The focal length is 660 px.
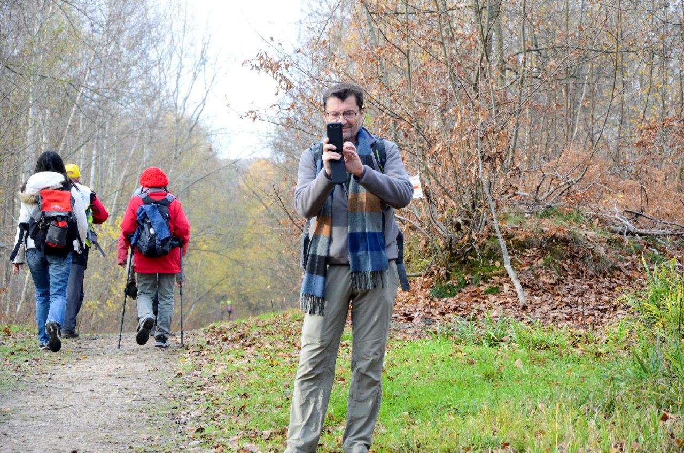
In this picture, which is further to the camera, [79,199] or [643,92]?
[643,92]

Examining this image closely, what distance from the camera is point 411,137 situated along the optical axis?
1084 cm

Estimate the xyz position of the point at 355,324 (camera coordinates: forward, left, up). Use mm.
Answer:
(3828, -79, -564)

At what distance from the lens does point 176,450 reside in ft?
14.5

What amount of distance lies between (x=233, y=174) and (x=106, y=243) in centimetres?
2193

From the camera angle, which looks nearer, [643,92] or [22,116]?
[22,116]

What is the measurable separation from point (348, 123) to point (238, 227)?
3488 centimetres

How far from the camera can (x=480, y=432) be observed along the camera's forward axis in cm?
390

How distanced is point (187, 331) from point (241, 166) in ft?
49.9

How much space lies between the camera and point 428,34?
10.4 m

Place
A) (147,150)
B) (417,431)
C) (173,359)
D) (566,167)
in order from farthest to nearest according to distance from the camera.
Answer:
(147,150) > (566,167) > (173,359) > (417,431)

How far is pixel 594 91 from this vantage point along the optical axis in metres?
18.4

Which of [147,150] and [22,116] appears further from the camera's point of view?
[147,150]

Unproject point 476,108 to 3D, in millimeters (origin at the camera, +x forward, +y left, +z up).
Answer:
(9945, -2020, 1768)

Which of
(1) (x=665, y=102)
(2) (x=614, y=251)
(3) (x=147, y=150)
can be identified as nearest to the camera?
(2) (x=614, y=251)

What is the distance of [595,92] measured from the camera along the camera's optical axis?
19312mm

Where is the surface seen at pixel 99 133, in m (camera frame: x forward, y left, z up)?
(25.30, 9.23, 3.52)

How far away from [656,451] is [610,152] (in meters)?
14.6

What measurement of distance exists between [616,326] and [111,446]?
4980 millimetres

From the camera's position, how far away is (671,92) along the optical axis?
68.1ft

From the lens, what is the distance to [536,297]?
9.97 meters

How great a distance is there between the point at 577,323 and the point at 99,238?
18.1 metres

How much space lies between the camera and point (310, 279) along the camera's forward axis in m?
3.68
